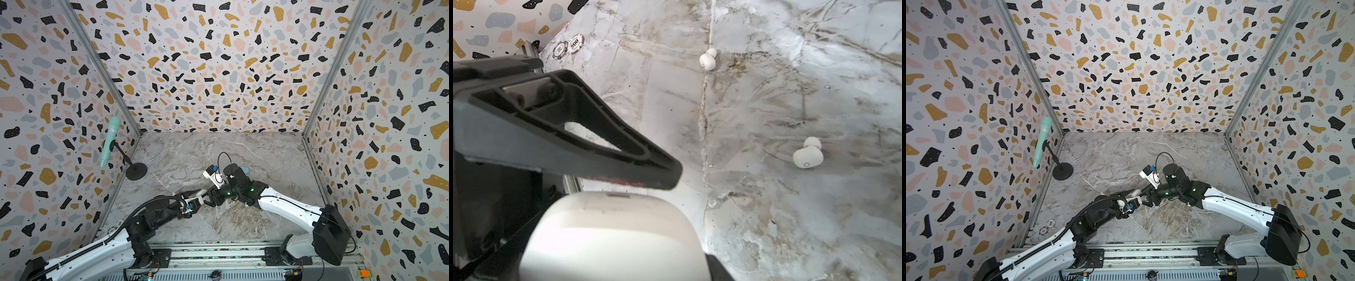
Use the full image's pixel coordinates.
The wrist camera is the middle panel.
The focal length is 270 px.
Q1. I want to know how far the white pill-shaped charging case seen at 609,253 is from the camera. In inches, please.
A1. I'd say 3 inches.

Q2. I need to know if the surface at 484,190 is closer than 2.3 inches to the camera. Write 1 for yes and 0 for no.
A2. 0

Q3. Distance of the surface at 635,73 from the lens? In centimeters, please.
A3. The surface at 635,73 sits about 39 centimeters away.

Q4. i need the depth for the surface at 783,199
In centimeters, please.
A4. 27 centimeters.

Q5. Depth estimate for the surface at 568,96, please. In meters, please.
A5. Somewhere near 0.12 meters.

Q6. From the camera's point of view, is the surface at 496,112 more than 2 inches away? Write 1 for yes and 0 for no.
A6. 1

